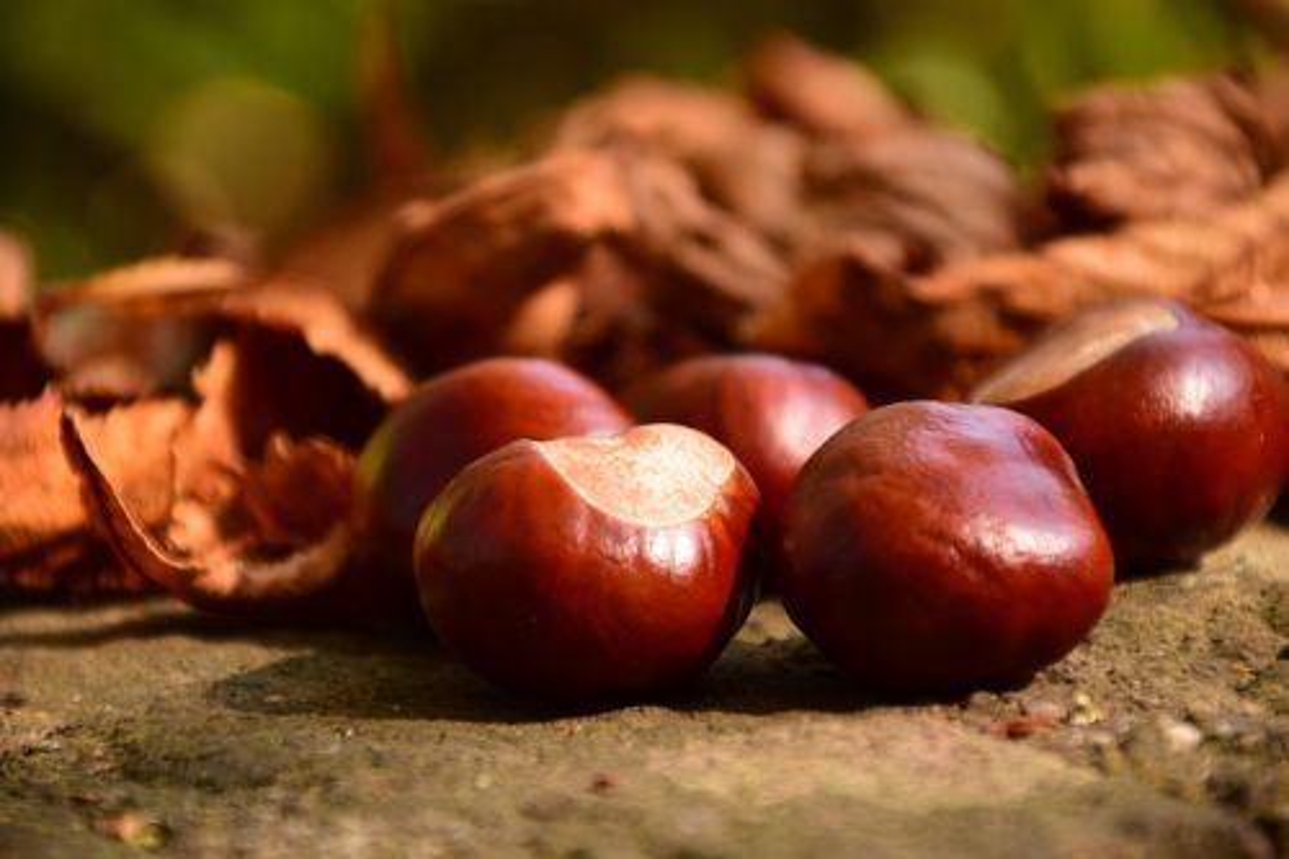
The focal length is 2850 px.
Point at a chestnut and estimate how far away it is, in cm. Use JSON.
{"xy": [942, 548], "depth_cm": 26.1}
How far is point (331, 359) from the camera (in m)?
0.361
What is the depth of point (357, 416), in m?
0.363
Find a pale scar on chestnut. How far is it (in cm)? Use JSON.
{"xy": [1076, 349], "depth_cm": 30.4}
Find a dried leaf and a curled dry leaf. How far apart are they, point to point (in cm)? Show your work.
Dried leaf: at (233, 532), depth ≈ 32.8 cm
Curled dry leaf: at (269, 336), depth ≈ 36.2 cm
Gap across the image ≈ 2.4 cm
Depth gap = 36.2 - 32.8 = 3.4 cm
Straight-line distance = √(gap across the image² + depth gap²) = √(2.4² + 3.4²) = 4.2 cm
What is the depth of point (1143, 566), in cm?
30.4
